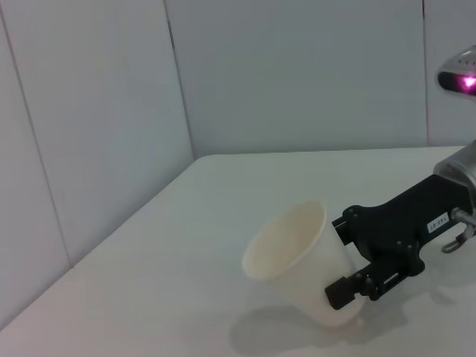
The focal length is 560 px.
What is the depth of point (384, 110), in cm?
86.1
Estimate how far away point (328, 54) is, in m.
0.85
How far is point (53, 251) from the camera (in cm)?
60.1
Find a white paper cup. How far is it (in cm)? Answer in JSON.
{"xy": [296, 261], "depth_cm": 40.5}
